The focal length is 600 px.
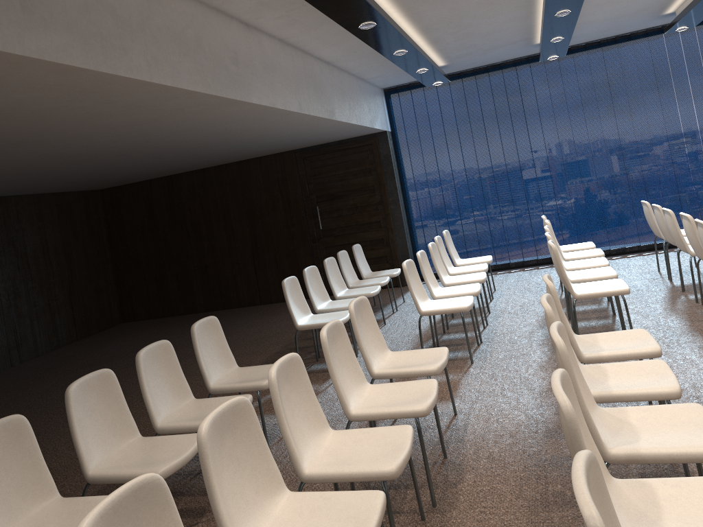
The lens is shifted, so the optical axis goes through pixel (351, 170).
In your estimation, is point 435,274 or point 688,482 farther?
point 435,274

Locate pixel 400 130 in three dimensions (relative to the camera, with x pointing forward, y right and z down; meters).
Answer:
(9.64, 0.79, -0.64)

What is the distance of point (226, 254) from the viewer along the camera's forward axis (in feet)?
33.8

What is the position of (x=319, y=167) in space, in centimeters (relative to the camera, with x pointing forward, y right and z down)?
(985, -52, -5)

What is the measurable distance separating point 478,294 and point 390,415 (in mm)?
2824

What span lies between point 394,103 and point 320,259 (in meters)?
2.81

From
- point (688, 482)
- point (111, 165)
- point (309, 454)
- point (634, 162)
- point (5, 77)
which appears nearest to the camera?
point (688, 482)

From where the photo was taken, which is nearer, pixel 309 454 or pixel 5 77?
pixel 309 454

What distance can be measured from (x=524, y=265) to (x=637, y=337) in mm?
5632

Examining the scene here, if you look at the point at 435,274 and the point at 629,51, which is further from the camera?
the point at 435,274

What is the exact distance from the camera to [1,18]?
2.61 meters

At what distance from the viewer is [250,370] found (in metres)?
4.35

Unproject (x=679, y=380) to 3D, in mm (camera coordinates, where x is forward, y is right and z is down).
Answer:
(3965, 2160, 1384)

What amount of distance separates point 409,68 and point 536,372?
383cm

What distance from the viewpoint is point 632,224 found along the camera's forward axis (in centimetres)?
870

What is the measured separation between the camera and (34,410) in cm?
606

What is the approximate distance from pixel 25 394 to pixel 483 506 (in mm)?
5878

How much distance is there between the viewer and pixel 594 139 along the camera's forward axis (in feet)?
28.9

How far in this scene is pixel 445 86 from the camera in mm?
9428

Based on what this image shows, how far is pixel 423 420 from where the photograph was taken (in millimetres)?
4067

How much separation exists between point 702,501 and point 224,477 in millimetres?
1581

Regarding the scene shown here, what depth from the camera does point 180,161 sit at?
337 inches

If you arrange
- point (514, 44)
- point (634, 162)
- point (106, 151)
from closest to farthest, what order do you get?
point (106, 151) → point (514, 44) → point (634, 162)
